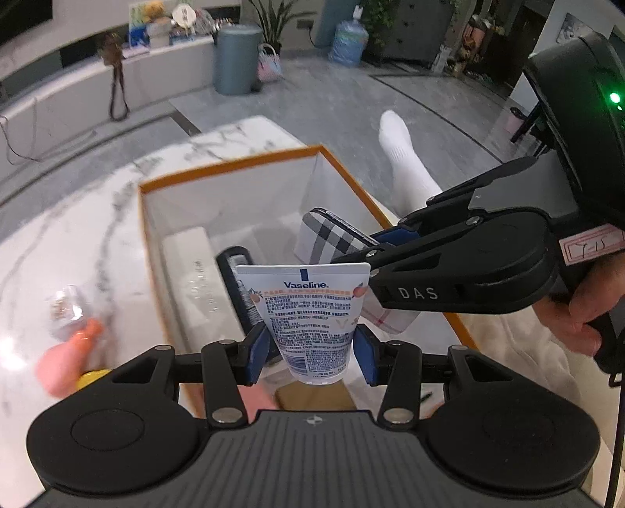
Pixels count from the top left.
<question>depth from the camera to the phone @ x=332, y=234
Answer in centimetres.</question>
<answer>18.8 cm</answer>
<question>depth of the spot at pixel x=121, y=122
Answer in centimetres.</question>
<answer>110.7 cm</answer>
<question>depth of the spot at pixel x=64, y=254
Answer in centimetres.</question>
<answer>28.5 cm</answer>
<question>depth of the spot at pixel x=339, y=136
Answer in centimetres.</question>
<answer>126.9 cm</answer>
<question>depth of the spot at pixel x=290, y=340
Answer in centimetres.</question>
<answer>13.4 cm</answer>
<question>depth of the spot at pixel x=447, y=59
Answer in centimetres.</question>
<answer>250.6 cm</answer>
